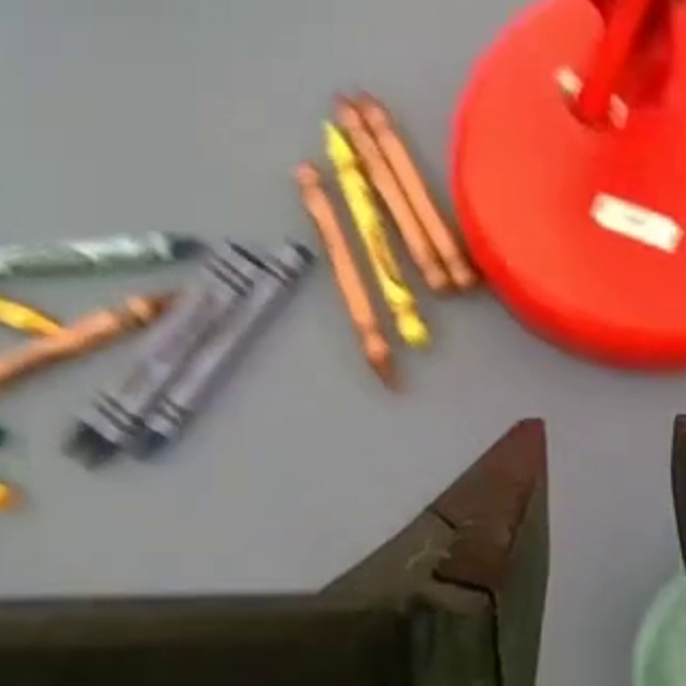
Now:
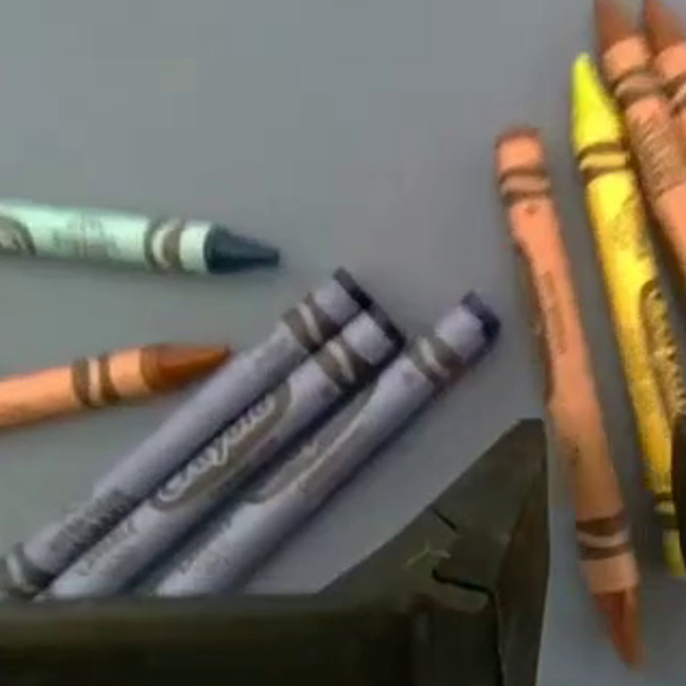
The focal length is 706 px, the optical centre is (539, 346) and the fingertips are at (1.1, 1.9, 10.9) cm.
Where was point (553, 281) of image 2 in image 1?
[329, 227]
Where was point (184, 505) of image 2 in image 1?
[175, 358]
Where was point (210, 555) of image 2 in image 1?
[194, 379]
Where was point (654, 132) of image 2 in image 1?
[367, 150]
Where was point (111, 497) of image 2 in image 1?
[141, 361]
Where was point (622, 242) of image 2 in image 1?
[358, 202]
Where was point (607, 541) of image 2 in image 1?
[368, 333]
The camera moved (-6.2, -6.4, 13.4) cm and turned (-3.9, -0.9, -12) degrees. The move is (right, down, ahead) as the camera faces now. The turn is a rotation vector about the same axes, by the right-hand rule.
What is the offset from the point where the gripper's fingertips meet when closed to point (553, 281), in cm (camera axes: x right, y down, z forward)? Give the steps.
Match in image 1: (329, 227)
Lens distortion: small
Corrected for the turn = (329, 227) rotated by (3.9, 0.9, 12) degrees = (372, 137)
Disparity in x = 372 − 553 = -181 px
Pixels from centre = 372 − 539 = -167 px
Depth = (focal length × move right − pixels from centre × move ahead) ÷ disparity = (706 × (-6.2) − (-167) × 13.4) ÷ (-181) = (-4377.2 − (-2237.8)) ÷ (-181) = -2139.4 ÷ (-181) = 11.8 cm
Right of the camera = (x − centre x) × depth ÷ focal length = (553 − 539) × 11.8 ÷ 706 = 0.2 cm
Down from the camera = (y − centre y) × depth ÷ focal length = (281 − 346) × 11.8 ÷ 706 = -1.1 cm
Offset = (right, down, depth) − fingertips = (0.2, -1.1, 11.8) − (1.1, 1.9, 10.9) = (-0.9, -3.0, 0.9) cm
Would closing now pinch that exact spot? no
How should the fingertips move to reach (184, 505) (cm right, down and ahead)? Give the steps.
Match in image 1: (175, 358)
Lens distortion: small
Corrected for the turn = (175, 358) rotated by (3.9, 0.9, 12) degrees = (198, 236)
Disparity in y = 236 − 505 = -269 px
Pixels from centre = 236 − 346 = -110 px
Depth = (focal length × move down − pixels from centre × move ahead) ÷ disparity = (706 × (-6.4) − (-110) × 13.4) ÷ (-269) = (-4518.4 − (-1474)) ÷ (-269) = -3044.4 ÷ (-269) = 11.3 cm
Right of the camera = (x − centre x) × depth ÷ focal length = (184 − 539) × 11.3 ÷ 706 = -5.7 cm
Down from the camera = (y − centre y) × depth ÷ focal length = (505 − 346) × 11.3 ÷ 706 = 2.5 cm
Offset = (right, down, depth) − fingertips = (-5.7, 2.5, 11.3) − (1.1, 1.9, 10.9) = (-6.8, 0.6, 0.4) cm
Would closing now pinch that exact spot? no
